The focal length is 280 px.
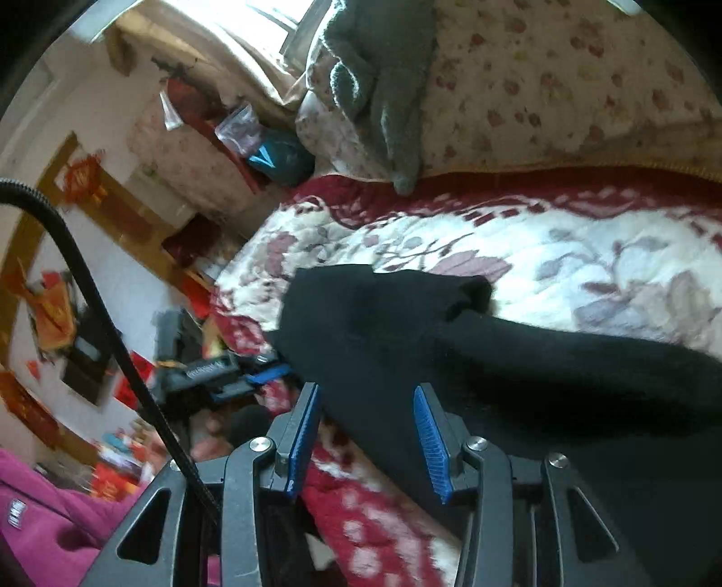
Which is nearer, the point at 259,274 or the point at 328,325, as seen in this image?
the point at 328,325

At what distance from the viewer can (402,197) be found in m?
0.511

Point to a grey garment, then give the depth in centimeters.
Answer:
(388, 90), 38.2 centimeters

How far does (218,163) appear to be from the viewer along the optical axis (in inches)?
48.26

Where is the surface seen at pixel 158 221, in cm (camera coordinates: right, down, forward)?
(-142.7, -69.5, 146.1)

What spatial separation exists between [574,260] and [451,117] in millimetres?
340

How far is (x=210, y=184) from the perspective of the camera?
1323mm

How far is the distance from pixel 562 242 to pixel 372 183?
500 millimetres

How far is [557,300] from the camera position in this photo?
0.163 meters

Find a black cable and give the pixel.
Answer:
(113, 343)

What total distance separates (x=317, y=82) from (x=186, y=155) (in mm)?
1123

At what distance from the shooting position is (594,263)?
0.152 metres

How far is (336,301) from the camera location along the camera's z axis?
270mm

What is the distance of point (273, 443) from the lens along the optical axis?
7.8 centimetres

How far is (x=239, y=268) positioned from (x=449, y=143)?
1.915ft

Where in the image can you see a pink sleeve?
(54, 528)

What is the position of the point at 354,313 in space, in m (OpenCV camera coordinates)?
(-0.008, -0.006, 0.246)

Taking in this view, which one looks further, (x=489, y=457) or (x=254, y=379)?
(x=254, y=379)

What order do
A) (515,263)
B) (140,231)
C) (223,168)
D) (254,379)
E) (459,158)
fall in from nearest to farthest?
1. (515,263)
2. (254,379)
3. (459,158)
4. (223,168)
5. (140,231)

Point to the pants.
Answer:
(519, 361)

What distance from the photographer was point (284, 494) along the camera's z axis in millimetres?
63
